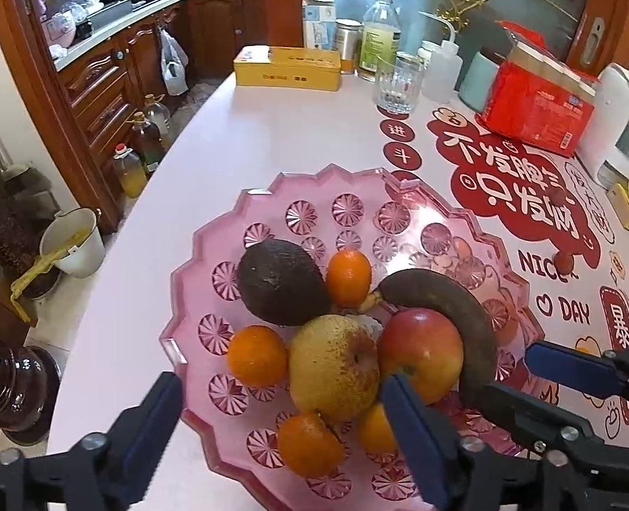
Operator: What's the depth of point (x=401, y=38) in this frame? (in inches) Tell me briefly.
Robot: The distance between the lens and point (x=401, y=38) is 21.6 inches.
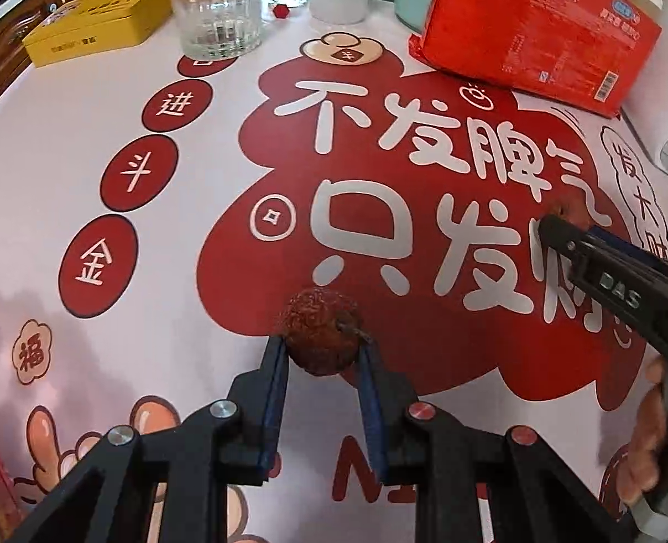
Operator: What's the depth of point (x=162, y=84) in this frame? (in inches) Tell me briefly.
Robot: The distance between the lens and point (x=162, y=84) is 8.9 inches.
